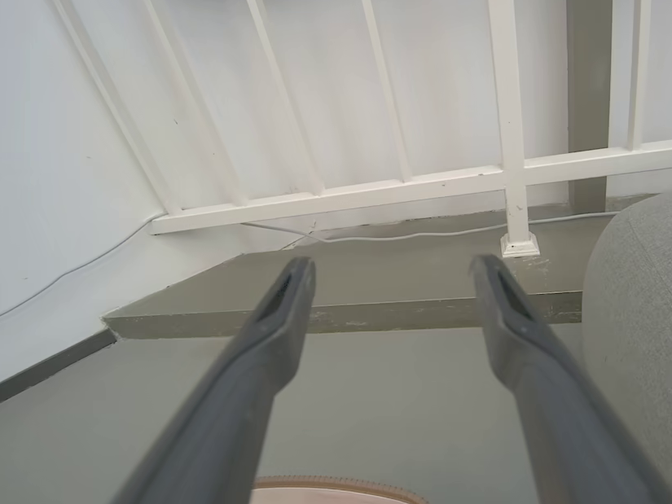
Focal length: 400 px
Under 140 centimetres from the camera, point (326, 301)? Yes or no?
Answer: Yes
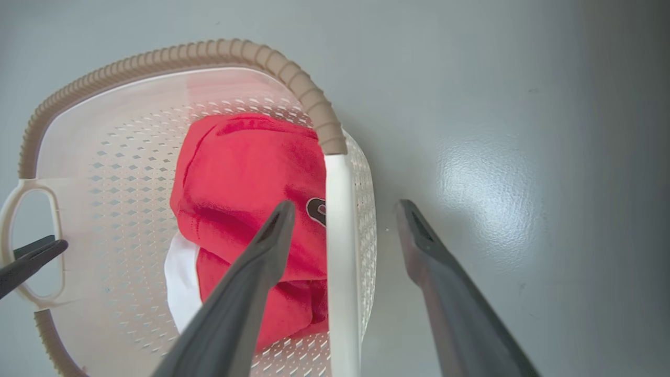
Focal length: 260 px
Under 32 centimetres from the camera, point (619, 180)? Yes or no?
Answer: Yes
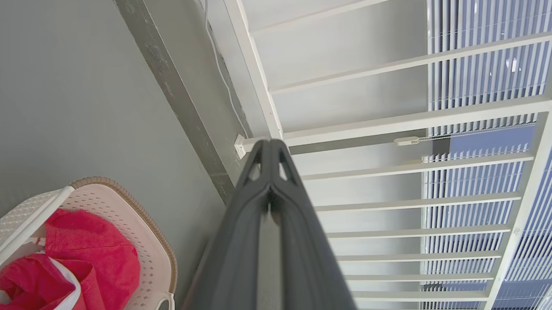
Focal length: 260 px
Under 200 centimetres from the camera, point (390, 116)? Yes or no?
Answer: Yes
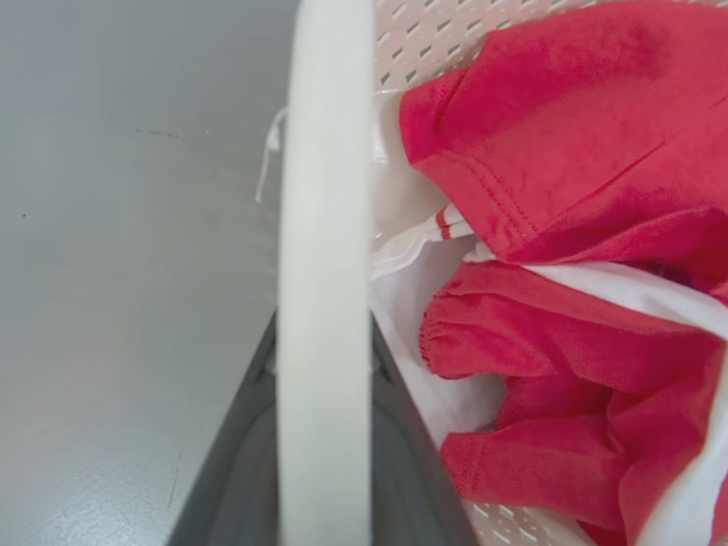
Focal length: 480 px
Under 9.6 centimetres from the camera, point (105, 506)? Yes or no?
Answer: No
